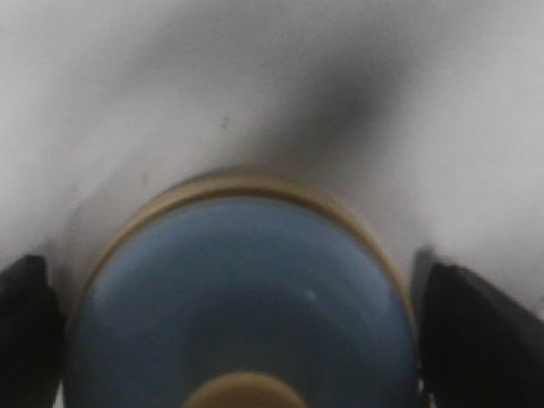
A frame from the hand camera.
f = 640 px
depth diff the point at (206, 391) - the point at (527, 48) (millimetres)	-41
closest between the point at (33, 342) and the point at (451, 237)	point at (33, 342)
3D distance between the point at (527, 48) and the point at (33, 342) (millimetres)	104
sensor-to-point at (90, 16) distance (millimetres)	122
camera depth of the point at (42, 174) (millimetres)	125
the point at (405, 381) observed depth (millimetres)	101
